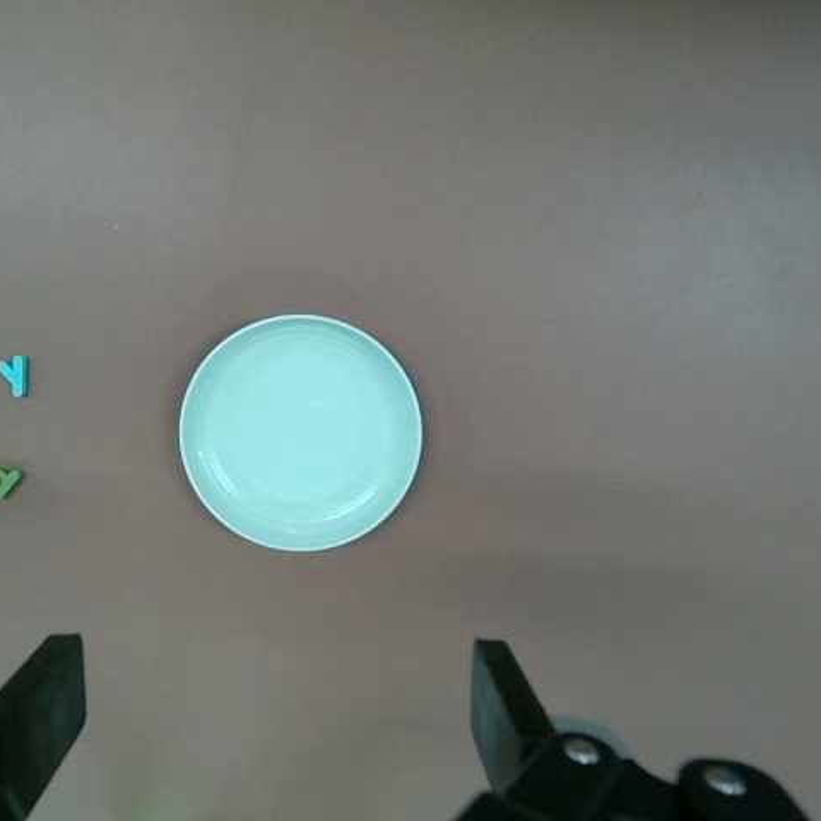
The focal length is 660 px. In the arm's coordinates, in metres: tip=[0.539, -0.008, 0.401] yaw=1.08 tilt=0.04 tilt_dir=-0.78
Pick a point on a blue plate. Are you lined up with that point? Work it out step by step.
Blue plate: pixel (301, 419)
Where the gripper would land: (315, 409)
Gap right in the image ≈ -0.013 m
Gap up in the image ≈ -0.008 m
Image right, in the arm's axes = (cos(yaw), sin(yaw)) = (cos(1.08), sin(1.08)) = (0.471, 0.882)
Image up, in the arm's axes = (-sin(yaw), cos(yaw)) = (-0.882, 0.471)
Move = gap right * image right + gap up * image up = -0.013 * (0.471, 0.882) + (-0.008) * (-0.882, 0.471) = (0.001, -0.015) m
Target = tip + move = (0.539, -0.008) + (0.001, -0.015) = (0.540, -0.023) m
Length of the move = sqrt(0.001^2 + (-0.015)^2) = 0.015 m
Lined up (within 0.02 m)? 0.015 < 0.02, so yes
